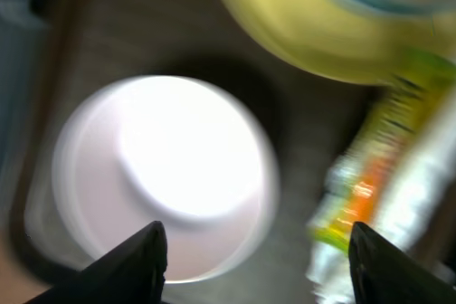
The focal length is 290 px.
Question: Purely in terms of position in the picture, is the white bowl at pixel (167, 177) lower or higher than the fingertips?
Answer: Higher.

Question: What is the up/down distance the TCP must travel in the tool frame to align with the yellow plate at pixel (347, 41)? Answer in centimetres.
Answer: 5.1 cm up.

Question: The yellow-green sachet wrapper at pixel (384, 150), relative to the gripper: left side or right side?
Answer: Right.

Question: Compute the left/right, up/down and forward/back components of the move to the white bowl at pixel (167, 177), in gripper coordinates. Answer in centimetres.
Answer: 6.2 cm left; 4.0 cm down; 10.7 cm forward.

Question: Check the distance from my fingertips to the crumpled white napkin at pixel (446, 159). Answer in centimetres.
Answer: Approx. 15.4 cm.

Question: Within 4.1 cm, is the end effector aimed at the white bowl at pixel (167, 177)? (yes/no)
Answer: No.

